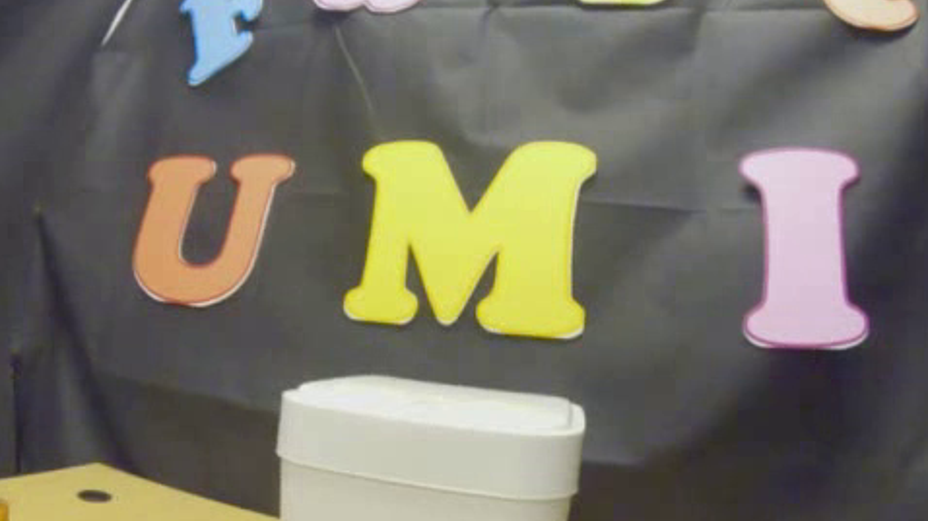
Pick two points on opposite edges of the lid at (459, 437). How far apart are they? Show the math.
True span ≈ 18.7 cm
Edge pixels: (279, 416), (580, 452)
Span in pixels = √((580 − 279)² + (452 − 416)²) = 303 px
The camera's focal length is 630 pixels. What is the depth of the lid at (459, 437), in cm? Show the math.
Depth = focal length × true span / span in pixels = 630 × 18.7 / 303 = 38.9 cm
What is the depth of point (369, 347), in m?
0.87
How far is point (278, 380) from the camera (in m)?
0.88
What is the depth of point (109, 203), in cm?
97.7
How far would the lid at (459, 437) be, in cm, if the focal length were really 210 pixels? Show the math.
Depth = focal length × true span / span in pixels = 210 × 18.7 / 303 = 13.0 cm
